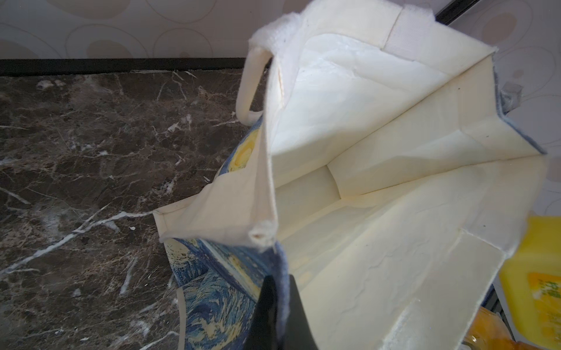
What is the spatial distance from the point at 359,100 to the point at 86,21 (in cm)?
36.9

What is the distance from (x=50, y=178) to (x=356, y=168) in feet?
1.385

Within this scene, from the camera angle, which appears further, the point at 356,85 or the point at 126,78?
the point at 126,78

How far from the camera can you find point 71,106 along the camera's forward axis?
269 millimetres

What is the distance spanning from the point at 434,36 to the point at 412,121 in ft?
0.334

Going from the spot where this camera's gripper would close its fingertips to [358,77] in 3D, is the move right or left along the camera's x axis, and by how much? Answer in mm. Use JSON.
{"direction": "right", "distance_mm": 71}

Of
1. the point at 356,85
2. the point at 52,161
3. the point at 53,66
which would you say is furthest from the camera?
the point at 53,66

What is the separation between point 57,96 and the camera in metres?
0.265

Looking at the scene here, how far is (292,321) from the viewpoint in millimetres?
65

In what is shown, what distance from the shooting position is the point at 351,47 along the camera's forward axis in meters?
0.144

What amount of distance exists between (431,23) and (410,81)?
2.05 inches

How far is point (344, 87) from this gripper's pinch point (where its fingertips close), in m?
0.163

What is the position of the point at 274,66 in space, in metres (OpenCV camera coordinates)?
(-0.002, -0.048, 0.093)

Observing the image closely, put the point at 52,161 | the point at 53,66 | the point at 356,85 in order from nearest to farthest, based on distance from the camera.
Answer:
the point at 356,85, the point at 52,161, the point at 53,66

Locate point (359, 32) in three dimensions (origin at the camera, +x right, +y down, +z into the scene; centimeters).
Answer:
(5.7, -9.3, 13.7)

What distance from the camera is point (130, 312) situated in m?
0.250

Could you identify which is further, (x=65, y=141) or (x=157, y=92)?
(x=157, y=92)

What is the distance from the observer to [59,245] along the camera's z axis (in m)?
0.236

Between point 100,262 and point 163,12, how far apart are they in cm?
33.6

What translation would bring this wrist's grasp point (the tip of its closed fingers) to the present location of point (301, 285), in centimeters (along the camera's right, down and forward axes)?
(2.4, 5.6, 10.7)

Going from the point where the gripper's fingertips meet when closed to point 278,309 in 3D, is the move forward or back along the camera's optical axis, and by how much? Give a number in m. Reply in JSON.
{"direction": "back", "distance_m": 0.028}

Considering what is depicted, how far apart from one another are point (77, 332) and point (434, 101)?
1.563 feet

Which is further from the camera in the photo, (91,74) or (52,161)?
(91,74)

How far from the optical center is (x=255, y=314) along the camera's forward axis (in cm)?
7.1

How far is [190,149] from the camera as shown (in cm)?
32.1

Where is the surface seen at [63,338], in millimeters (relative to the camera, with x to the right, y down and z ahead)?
(-244, 175, 222)

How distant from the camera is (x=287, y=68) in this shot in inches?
3.91
